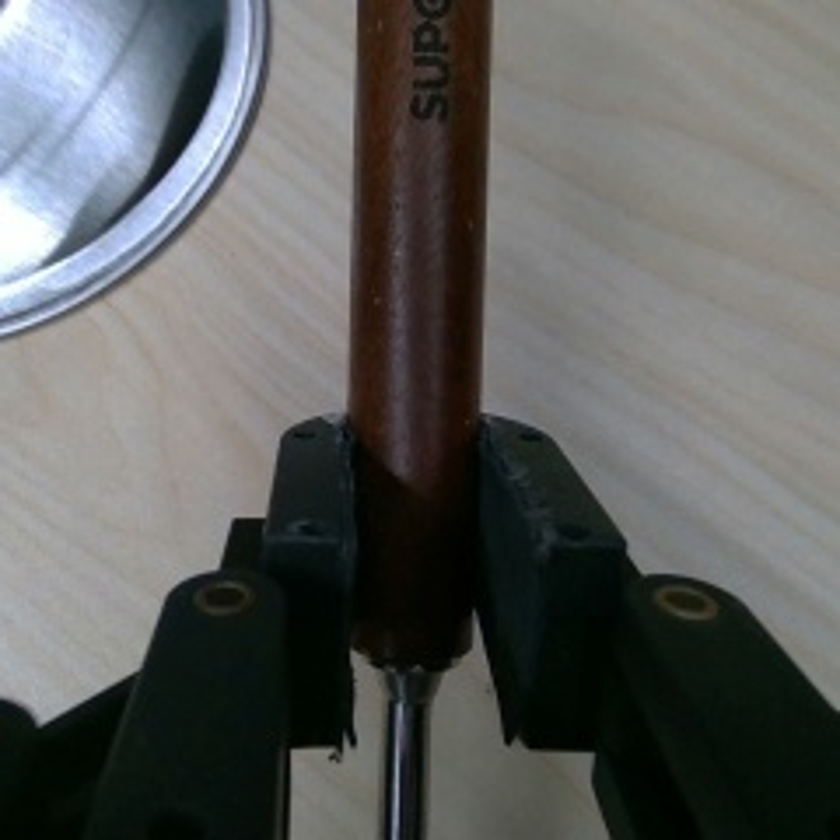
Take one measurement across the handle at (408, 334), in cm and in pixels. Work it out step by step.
True size ≈ 1.5 cm
Endpoints: (353, 333), (482, 336)
Apparent size = √((482 − 353)² + (336 − 333)²) = 129 px
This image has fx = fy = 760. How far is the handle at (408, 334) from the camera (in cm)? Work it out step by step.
Distance from the camera = focal length × true size ÷ apparent size = 760 × 1.5 ÷ 129 = 8.8 cm
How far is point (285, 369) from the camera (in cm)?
15.7
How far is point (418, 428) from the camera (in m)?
0.085
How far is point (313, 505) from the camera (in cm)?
7.6
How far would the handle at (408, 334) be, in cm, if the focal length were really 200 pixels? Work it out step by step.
Distance from the camera = focal length × true size ÷ apparent size = 200 × 1.5 ÷ 129 = 2.3 cm
